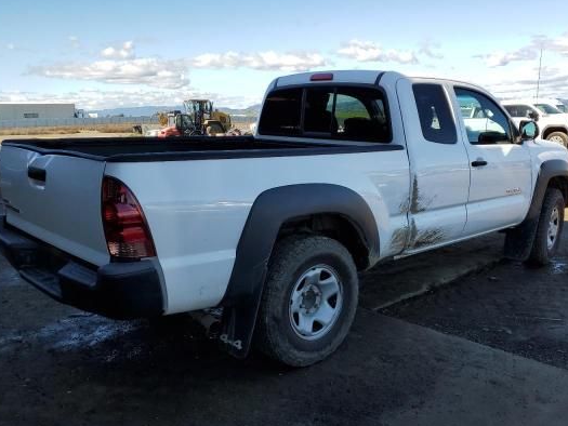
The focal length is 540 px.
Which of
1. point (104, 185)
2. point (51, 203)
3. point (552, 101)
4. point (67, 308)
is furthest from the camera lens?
point (552, 101)

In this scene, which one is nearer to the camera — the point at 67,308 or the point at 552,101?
the point at 67,308

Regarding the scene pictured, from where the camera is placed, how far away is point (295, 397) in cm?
316

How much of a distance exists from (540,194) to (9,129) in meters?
78.3

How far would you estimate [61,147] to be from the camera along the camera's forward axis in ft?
13.5

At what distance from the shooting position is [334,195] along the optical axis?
3.36m

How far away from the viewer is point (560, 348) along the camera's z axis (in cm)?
381

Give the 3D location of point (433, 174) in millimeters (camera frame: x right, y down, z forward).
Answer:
(1139, -293, 4101)

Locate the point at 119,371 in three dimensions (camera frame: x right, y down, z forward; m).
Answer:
(-1.06, 1.02, 3.49)

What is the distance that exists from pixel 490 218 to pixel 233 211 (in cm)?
290

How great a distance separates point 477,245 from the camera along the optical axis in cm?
664

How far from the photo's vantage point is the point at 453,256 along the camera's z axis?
609 cm

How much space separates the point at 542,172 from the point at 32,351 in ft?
15.9

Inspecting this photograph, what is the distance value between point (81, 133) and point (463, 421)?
5873 cm

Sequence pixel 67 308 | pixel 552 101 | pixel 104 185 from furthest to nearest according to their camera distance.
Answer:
pixel 552 101
pixel 67 308
pixel 104 185

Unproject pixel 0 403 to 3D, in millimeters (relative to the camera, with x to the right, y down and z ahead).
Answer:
(-1615, 1089, 3103)

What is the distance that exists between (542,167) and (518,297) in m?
1.46

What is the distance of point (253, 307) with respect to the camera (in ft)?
10.0

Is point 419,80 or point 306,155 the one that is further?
point 419,80

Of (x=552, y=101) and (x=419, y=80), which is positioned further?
(x=552, y=101)

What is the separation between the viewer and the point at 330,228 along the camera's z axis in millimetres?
3707

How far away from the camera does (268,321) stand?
3186 mm

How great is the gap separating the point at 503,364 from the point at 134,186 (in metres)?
2.60
